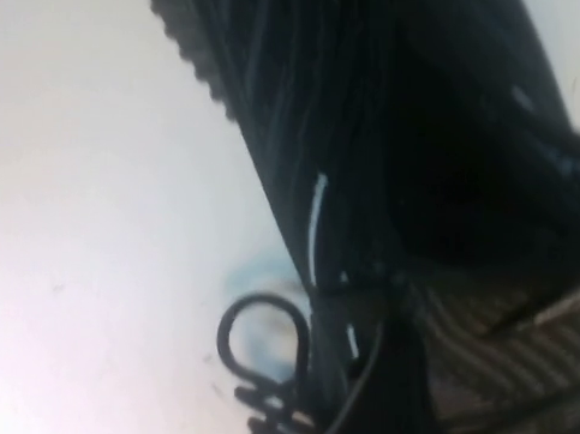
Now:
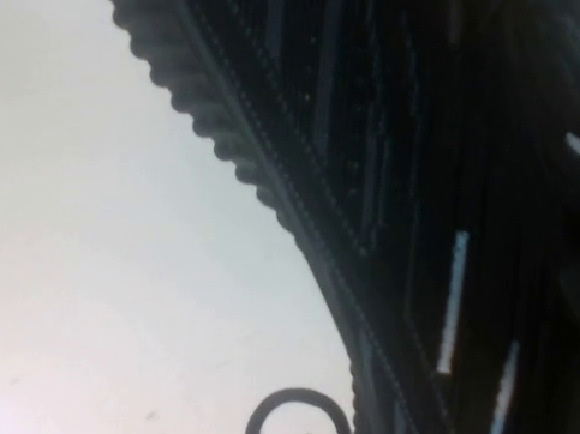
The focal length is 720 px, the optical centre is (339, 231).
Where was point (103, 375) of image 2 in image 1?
[143, 286]
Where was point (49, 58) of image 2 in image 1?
out of view
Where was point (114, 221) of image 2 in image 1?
[181, 106]
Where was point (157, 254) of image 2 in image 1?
[225, 153]
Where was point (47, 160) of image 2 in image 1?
[117, 25]
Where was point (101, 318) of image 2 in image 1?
[150, 218]
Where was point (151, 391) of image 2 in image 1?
[194, 314]
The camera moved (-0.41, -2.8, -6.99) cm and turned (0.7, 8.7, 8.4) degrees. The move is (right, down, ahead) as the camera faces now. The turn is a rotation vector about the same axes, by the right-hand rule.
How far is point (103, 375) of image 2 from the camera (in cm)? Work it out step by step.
In image 1: (143, 286)
Lens distortion: small
Corrected for the turn = (143, 286) rotated by (-0.7, -8.7, -8.4) degrees = (31, 336)
Parallax in x = 31 - 103 = -72 px
Pixels from centre = 31 - 339 = -308 px
Depth = (focal length × move right - pixels from centre × move ahead) / parallax = (720 × (-0.41) - (-308) × (-6.99)) / (-72) = (-295.2 - 2152.92) / (-72) = -2448.12 / (-72) = 34.0 cm
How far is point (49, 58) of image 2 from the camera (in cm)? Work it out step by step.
In image 1: out of view, so can't triangulate
Depth by eye ≈ 35.5 cm
